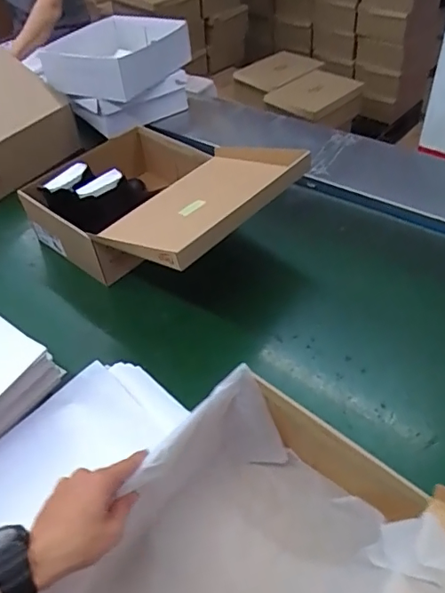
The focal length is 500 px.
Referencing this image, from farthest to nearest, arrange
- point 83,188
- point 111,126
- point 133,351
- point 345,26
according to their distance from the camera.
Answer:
point 345,26 > point 111,126 > point 83,188 > point 133,351

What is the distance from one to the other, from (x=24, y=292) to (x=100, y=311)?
0.223 metres

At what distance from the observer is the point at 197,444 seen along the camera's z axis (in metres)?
0.636

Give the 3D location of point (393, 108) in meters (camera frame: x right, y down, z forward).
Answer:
(0.849, -0.933, 2.440)

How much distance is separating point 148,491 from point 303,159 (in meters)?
0.604

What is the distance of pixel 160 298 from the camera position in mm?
964

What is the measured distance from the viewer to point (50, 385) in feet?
2.572

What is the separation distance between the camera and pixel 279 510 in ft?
2.051

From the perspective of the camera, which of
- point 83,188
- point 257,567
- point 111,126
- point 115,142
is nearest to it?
point 257,567

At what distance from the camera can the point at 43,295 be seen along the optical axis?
3.445ft

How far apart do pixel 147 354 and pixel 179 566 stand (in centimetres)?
37.4

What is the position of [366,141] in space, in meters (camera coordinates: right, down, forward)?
(0.365, -0.392, 1.252)

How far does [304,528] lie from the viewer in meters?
0.610

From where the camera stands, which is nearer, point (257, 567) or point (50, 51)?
point (257, 567)

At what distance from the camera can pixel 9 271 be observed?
116.1 centimetres

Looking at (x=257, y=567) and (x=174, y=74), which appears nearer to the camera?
(x=257, y=567)

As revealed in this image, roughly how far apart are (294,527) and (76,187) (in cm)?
73.8

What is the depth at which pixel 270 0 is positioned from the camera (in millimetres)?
2408

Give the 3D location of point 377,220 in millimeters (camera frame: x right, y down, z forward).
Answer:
(329, -162, 1047)

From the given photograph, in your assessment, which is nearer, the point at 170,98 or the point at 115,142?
the point at 115,142

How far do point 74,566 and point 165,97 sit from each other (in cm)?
121.2

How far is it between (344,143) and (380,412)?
29.38 inches

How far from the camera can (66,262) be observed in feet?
3.598
